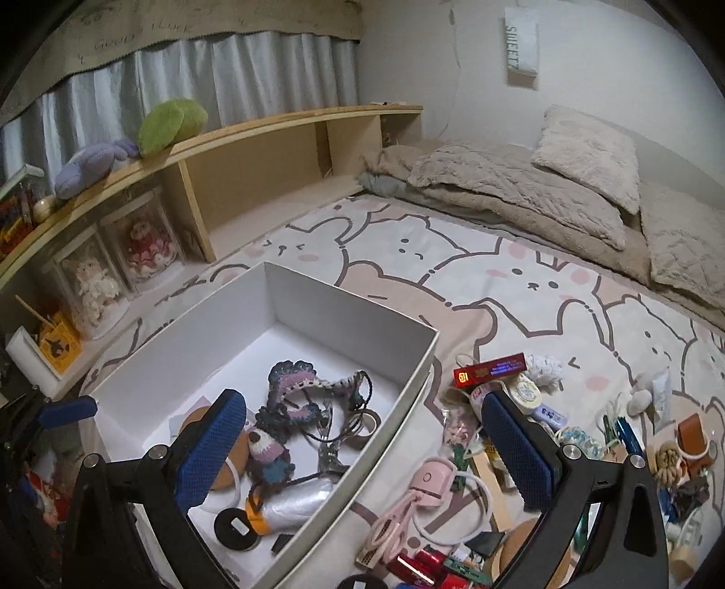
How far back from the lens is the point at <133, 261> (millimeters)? Its depth is about 476mm.
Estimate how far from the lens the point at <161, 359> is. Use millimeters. It's about 270mm away.
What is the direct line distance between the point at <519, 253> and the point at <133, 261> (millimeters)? My estimate is 905mm.
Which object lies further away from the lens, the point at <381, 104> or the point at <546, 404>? The point at <381, 104>.
